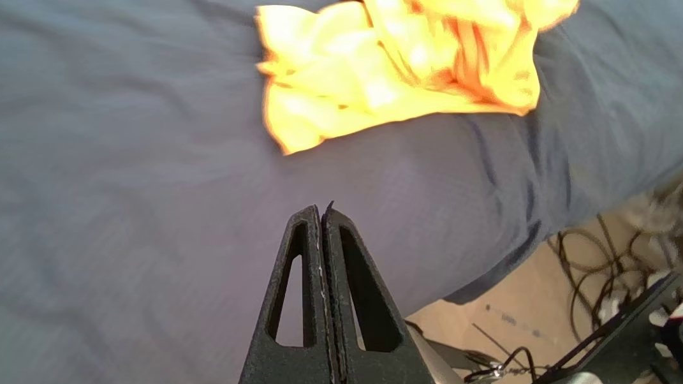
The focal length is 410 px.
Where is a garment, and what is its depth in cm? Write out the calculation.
Position in the image: (398, 64)
Endpoints: (265, 80), (534, 64)
Size in pixels = sqrt((534 - 265)^2 + (80 - 64)^2) = 269 px
Real size: about 25.5 cm
Depth = focal length * real size / size in pixels = 410 * 25.5 / 269 = 38.9 cm
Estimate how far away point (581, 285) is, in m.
1.17
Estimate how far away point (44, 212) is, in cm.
29.1
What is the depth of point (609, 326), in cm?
46.3
